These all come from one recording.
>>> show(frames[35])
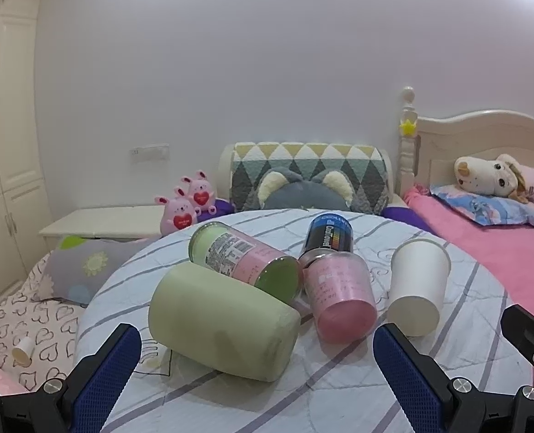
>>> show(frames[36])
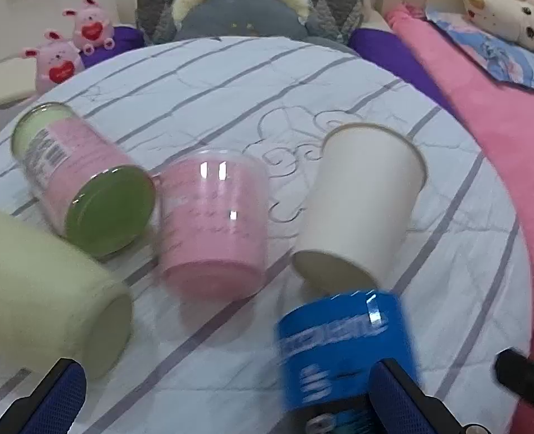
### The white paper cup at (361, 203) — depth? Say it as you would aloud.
Seventeen centimetres

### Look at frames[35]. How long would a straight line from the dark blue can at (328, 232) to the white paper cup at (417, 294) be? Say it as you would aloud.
Thirteen centimetres

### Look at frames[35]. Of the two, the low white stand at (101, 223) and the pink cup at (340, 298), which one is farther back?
The low white stand

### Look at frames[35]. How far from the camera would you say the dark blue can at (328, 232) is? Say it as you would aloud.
Thirty-three centimetres

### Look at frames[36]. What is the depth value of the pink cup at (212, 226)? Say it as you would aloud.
Seventeen centimetres

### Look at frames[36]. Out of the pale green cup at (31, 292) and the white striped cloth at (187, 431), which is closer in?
The pale green cup

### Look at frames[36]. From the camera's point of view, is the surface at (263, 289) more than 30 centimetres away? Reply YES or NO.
NO

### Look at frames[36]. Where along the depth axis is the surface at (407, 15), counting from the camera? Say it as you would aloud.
Ninety-seven centimetres

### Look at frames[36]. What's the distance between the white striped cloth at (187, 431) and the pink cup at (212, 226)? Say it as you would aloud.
Eleven centimetres

